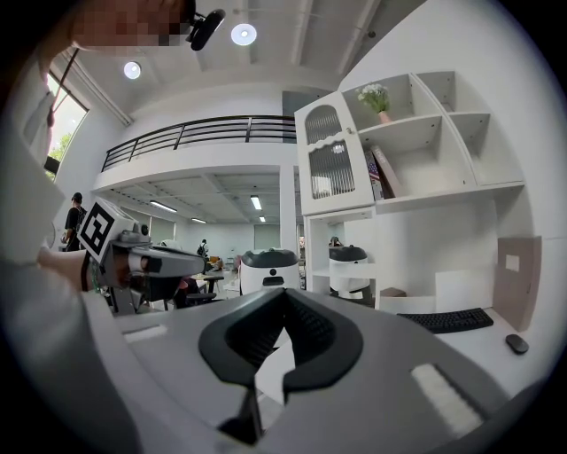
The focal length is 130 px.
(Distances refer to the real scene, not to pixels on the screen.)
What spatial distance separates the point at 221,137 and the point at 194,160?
0.702 m

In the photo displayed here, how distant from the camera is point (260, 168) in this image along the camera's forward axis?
84.23 inches

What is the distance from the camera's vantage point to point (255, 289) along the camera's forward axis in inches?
39.14

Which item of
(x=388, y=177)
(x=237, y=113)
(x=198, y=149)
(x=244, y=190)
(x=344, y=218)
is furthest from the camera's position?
(x=244, y=190)

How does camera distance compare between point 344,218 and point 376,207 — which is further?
point 344,218

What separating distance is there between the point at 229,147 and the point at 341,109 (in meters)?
2.081

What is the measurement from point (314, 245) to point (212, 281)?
1411 millimetres

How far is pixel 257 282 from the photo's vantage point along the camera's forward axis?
1.005 m

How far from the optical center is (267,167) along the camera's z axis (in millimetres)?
2084

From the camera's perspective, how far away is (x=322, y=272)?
53.8 centimetres

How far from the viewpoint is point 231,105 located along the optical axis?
2327 mm

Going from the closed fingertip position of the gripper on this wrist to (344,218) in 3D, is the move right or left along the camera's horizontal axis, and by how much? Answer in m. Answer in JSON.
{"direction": "right", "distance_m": 0.274}

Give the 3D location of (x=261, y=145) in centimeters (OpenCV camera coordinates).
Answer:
(-40.9, -131.9, 203.0)

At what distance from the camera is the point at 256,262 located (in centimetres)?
105.3

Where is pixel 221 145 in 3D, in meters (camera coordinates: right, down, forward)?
(-1.111, -1.366, 1.991)

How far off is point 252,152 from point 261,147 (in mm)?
186

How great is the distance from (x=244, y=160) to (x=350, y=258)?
2.037 meters

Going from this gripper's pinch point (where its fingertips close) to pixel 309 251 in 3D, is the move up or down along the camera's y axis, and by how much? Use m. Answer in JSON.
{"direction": "down", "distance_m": 0.062}

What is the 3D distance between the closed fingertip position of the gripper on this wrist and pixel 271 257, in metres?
0.993

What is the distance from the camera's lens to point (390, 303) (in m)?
0.511

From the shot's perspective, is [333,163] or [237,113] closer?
[333,163]

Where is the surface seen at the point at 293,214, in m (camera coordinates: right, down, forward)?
(0.107, -0.159, 1.951)

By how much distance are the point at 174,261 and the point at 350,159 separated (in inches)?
24.08

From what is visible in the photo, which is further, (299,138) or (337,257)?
(337,257)

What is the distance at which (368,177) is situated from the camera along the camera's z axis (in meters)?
0.433

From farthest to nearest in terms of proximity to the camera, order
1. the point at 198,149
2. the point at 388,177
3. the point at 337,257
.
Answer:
the point at 198,149 → the point at 337,257 → the point at 388,177

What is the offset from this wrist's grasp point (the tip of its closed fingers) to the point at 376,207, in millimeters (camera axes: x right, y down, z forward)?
(346, -117, 344)
